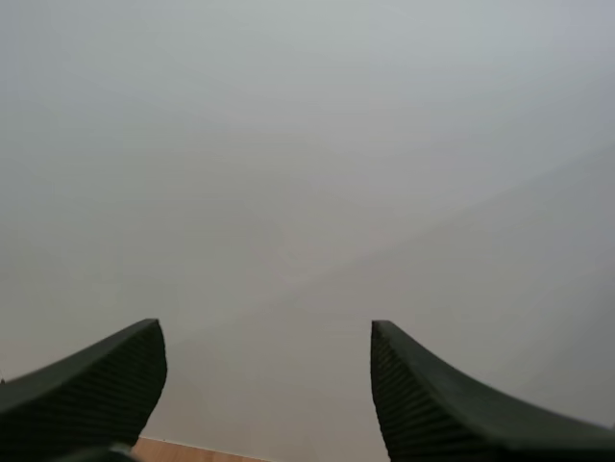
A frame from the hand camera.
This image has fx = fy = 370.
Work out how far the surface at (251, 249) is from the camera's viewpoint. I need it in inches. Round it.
17

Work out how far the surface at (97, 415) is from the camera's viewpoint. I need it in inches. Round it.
3

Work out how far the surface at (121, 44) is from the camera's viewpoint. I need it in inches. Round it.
14

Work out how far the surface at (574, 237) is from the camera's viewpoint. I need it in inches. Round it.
16

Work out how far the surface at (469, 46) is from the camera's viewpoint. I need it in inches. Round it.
13

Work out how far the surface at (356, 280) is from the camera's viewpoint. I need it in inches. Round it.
17

